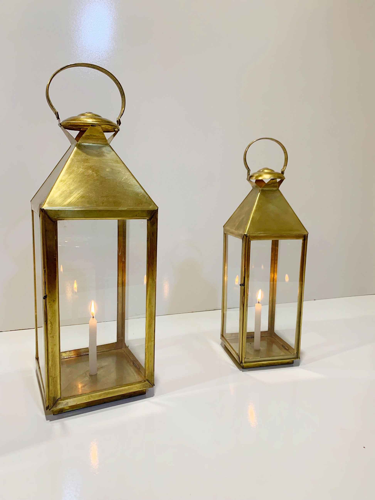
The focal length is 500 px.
the brass lantern near (93, 271) how wide
(Unit: centimetres) Round it.
About 20cm
What is the maximum extent of the white candle near (92, 342) in centimetres? Round it.
About 13cm
For a 2.5cm opening, is the white candle near (92, 342) narrow enough? Write 1 for yes and 0 for no.
1
The brass corner post near (150, 297) — how long is it in centimetres? Round it.
About 30cm
Size comparison between the brass lantern near (93, 271) and the brass roof cap near (88, 122), please. Which is bigger?
The brass lantern
